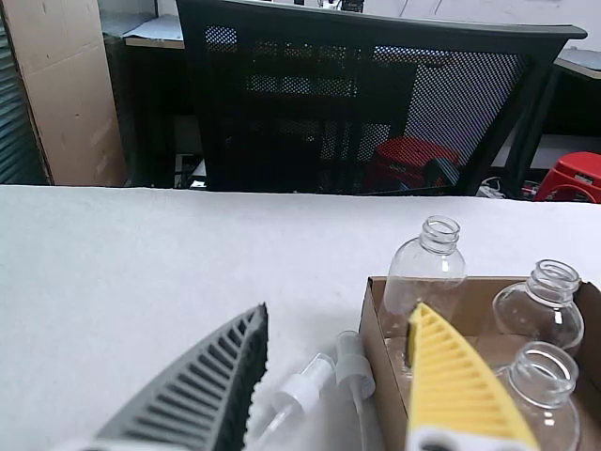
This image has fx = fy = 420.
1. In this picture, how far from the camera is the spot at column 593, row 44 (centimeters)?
211.9 cm.
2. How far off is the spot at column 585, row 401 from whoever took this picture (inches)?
12.7 in.
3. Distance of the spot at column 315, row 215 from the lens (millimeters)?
516 mm.
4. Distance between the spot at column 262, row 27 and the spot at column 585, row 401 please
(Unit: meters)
0.592 m.
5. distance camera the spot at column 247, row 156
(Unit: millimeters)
800 mm.
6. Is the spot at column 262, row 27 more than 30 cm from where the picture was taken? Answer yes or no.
Yes.
